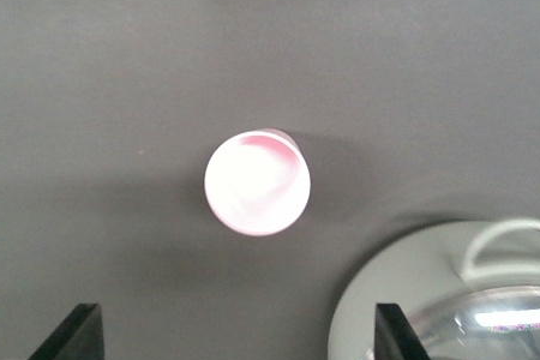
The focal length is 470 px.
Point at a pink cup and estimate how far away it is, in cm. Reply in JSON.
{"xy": [257, 184], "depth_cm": 39.4}
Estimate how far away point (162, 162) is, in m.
0.427
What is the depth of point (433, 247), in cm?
34.7
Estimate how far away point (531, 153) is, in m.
0.387
